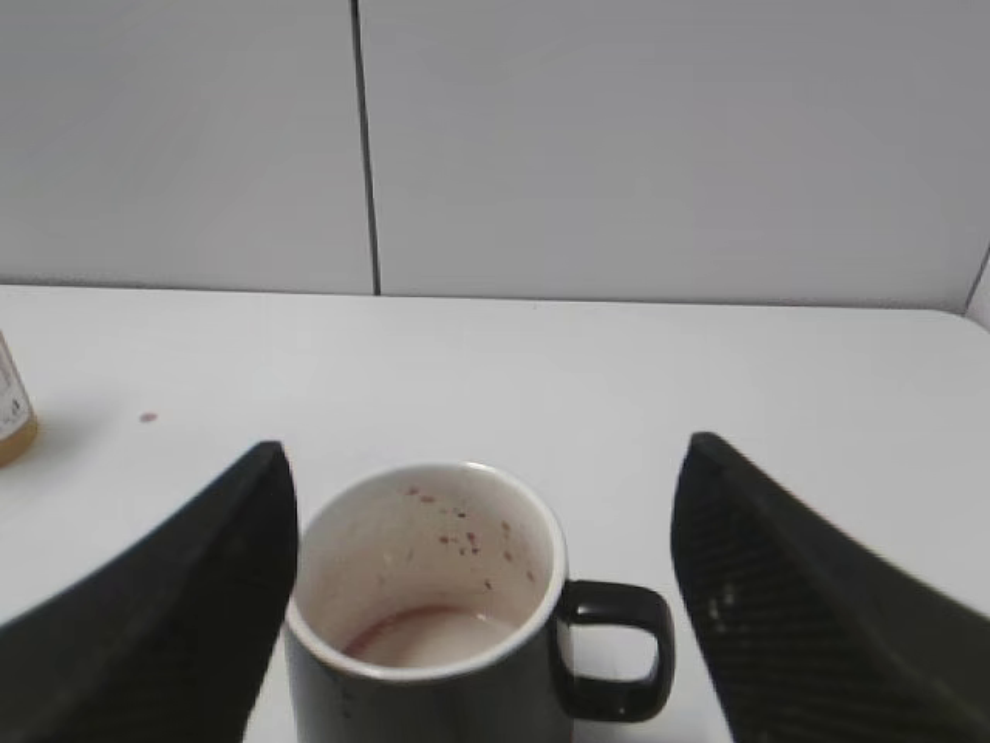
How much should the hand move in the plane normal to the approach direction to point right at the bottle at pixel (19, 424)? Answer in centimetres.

Left 22.3 cm / down 11.5 cm.

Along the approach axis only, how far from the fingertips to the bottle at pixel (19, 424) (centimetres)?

~22.6 cm.

